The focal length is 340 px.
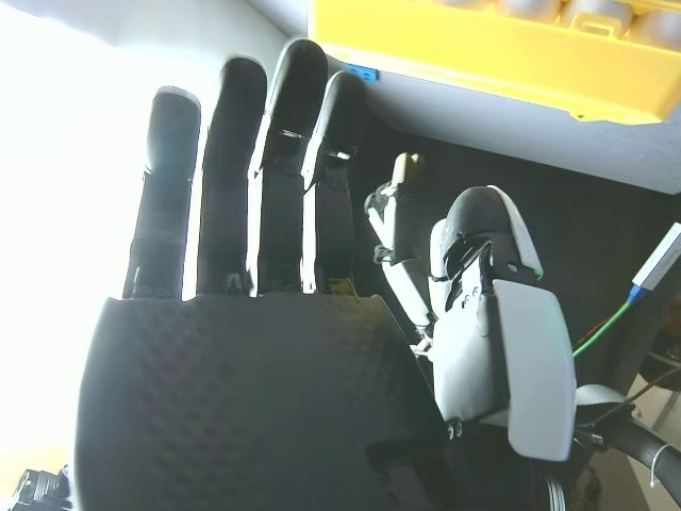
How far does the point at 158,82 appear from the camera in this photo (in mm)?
376
